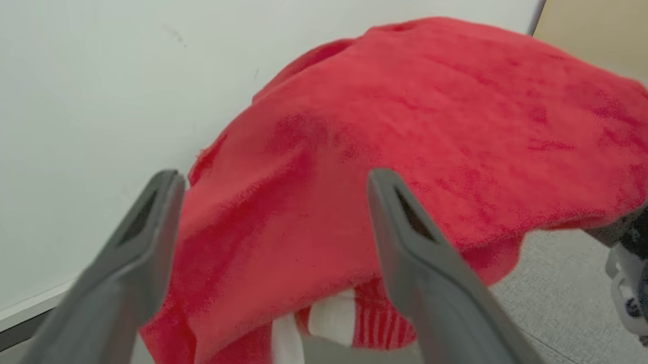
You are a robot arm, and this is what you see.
The estimated distance from the surface at <11, 162> to the surface at <84, 145> is 9.0 cm.
Judging by eye, the surface at <63, 268> is 61.5 cm from the camera.
The surface at <413, 273> and the surface at <473, 12> sit about 128.9 cm from each other.
The direct distance between the surface at <299, 295> and the surface at <63, 268> works out to 60.8 cm.
The distance from the camera to the surface at <473, 12> is 122.2 cm.
Looking at the surface at <413, 273> and the surface at <11, 162>, the one further back is the surface at <11, 162>.
